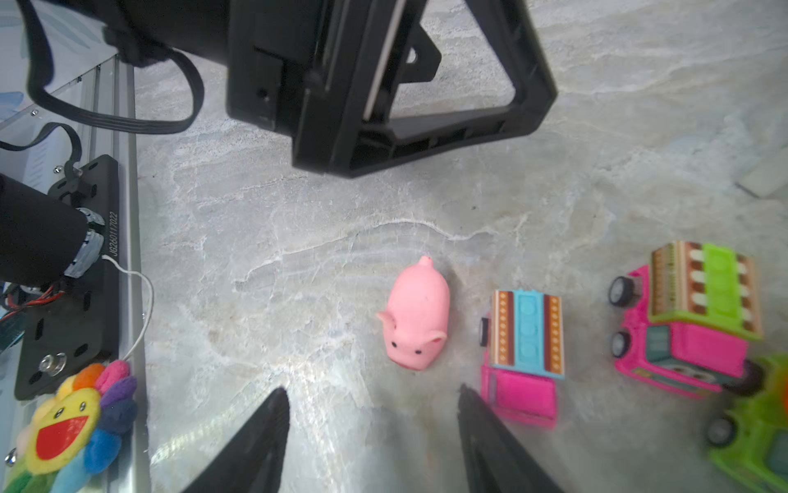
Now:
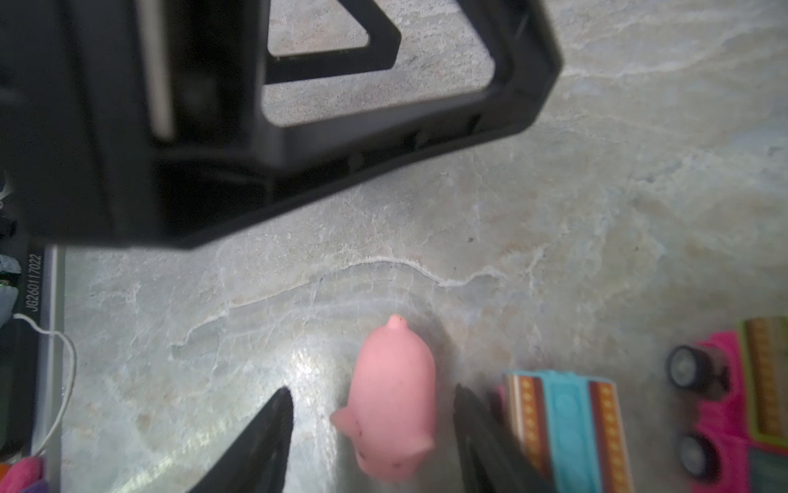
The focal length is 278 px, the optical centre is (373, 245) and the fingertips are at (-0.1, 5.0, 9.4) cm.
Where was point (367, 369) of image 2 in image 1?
[402, 289]
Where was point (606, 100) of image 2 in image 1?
[581, 110]
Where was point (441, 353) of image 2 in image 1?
[449, 286]
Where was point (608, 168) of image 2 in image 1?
[579, 160]
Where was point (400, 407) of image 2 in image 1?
[424, 314]
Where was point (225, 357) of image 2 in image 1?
[280, 289]
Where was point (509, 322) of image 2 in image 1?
[499, 264]
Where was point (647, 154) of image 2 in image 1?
[607, 150]
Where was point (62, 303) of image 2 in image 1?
[138, 251]
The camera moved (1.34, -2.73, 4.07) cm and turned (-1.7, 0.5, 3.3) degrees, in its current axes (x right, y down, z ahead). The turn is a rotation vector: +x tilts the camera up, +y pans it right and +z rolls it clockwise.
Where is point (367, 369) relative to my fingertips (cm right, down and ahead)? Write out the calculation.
Match in image 1: (402, 289)
Lens distortion: small
Without the rotation = (402, 289) rotated by (1.7, -0.5, -3.3) degrees = (402, 279)
Parallax in y = 279 − 369 = -90 px
Pixels from centre = 279 − 245 = 34 px
Depth = (focal length × move down − pixels from centre × move ahead) ÷ parallax = (278 × (-2.73) − 34 × 4.07) ÷ (-90) = (-758.94 − 138.38) ÷ (-90) = -897.32 ÷ (-90) = 10.0 cm
Right of the camera ≈ -0.2 cm
Down from the camera ≈ 4.2 cm
Offset = (right, down, depth) − fingertips = (-0.2, 4.2, 10.0) − (-0.1, 5.0, 9.4) = (-0.1, -0.8, 0.6) cm
Is that point where the fingertips would close? maybe
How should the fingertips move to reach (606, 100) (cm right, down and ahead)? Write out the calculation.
Match in image 1: (581, 110)
Lens distortion: small
Without the rotation = (581, 110) rotated by (1.7, -0.5, -3.3) degrees = (572, 89)
Parallax in x = 572 − 606 = -34 px
Pixels from centre = 572 − 373 = 199 px
Depth = (focal length × move right − pixels from centre × move ahead) ÷ parallax = (278 × 1.34 − 199 × 4.07) ÷ (-34) = (372.52 − 809.93) ÷ (-34) = -437.41 ÷ (-34) = 12.9 cm
Right of the camera ≈ 11.0 cm
Down from the camera ≈ -6.4 cm
Offset = (right, down, depth) − fingertips = (11.0, -6.4, 12.9) − (-0.1, 5.0, 9.4) = (11.1, -11.4, 3.5) cm
Is that point where the fingertips would close? no
